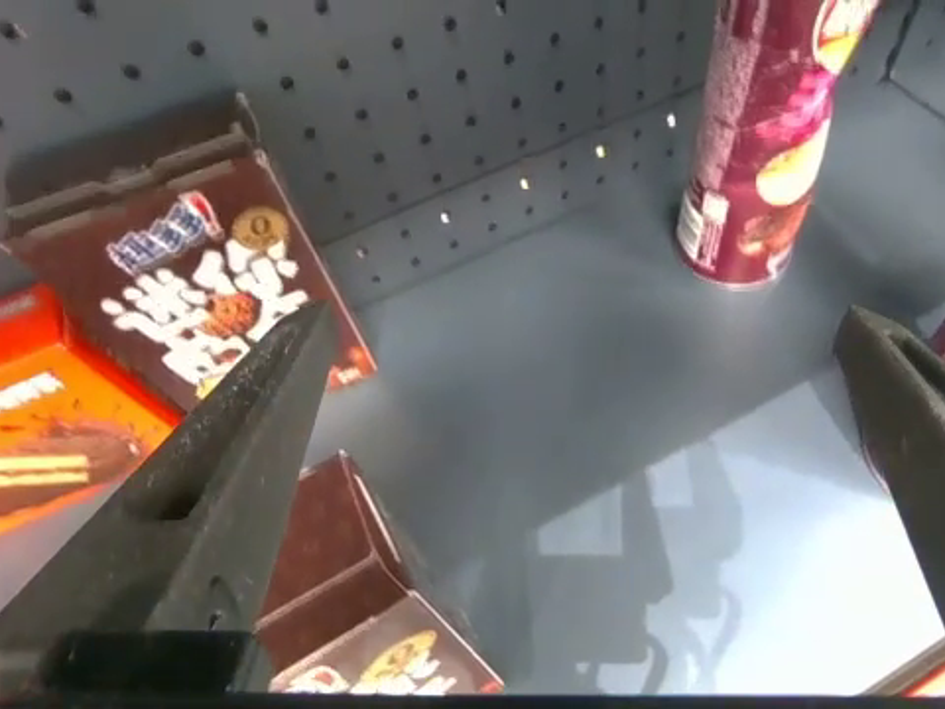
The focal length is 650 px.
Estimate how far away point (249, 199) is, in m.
0.241
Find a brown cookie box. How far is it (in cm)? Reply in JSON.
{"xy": [174, 278], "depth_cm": 25.1}
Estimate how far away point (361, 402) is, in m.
0.340
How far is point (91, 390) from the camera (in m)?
0.274
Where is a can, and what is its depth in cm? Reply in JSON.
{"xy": [786, 40], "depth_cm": 23.8}
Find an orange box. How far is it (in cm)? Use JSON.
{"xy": [34, 426], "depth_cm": 27.5}
